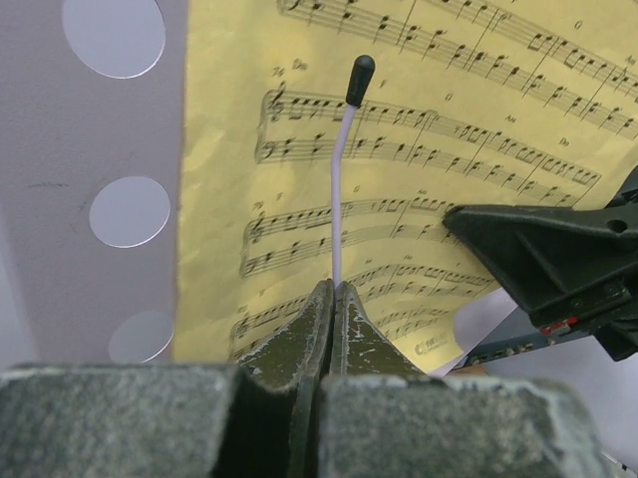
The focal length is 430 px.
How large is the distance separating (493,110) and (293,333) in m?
0.12

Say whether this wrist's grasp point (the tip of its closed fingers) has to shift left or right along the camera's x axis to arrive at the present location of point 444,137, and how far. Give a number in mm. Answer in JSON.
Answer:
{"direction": "right", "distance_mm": 42}

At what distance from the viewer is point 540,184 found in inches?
7.57

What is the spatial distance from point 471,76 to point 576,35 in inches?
1.49

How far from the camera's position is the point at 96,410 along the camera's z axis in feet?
0.11

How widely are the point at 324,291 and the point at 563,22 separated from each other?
11.8 centimetres

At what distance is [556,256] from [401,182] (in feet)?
0.34

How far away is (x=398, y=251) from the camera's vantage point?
0.679 feet

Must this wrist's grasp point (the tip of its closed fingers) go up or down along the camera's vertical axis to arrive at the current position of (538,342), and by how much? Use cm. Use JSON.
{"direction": "down", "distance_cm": 13.2}

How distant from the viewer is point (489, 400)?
0.03 m

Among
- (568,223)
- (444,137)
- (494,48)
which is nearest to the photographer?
(494,48)

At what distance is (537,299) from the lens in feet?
0.74

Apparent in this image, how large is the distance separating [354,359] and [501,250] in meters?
0.16

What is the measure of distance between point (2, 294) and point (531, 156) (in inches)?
19.78

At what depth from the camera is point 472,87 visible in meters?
0.15

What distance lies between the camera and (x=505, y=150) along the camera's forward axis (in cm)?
17.6

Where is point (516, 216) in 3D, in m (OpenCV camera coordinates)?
(0.095, -0.011, 0.199)

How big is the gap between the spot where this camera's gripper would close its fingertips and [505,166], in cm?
9.7

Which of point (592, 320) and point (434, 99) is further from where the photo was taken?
point (592, 320)

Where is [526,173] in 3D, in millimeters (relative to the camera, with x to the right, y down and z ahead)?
(94, -30, 187)

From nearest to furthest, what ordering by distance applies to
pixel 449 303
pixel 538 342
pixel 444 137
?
pixel 444 137
pixel 449 303
pixel 538 342

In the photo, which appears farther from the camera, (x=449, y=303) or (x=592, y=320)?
(x=449, y=303)

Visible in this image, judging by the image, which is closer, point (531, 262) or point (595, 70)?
point (595, 70)

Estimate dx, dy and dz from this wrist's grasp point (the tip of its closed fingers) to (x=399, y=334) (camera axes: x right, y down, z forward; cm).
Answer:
(4.3, 4.0, 11.3)

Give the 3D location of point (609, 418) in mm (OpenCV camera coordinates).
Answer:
(611, 379, 844)

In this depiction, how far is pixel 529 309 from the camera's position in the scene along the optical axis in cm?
22.7

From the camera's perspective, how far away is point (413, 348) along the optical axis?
0.28 m
